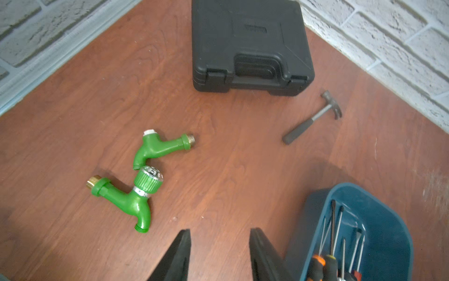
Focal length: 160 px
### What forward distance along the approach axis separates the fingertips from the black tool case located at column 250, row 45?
0.270 m.

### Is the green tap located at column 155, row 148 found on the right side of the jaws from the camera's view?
No.

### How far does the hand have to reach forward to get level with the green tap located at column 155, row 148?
0.163 m.

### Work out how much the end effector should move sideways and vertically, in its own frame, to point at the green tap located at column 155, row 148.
Left: 0.110 m and down: 0.038 m.

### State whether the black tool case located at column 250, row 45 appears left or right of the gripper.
Right.

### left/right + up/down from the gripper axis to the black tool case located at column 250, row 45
Right: 0.052 m and up: 0.106 m.

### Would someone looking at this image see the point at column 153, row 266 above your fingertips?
No.

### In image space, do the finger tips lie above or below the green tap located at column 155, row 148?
Below.

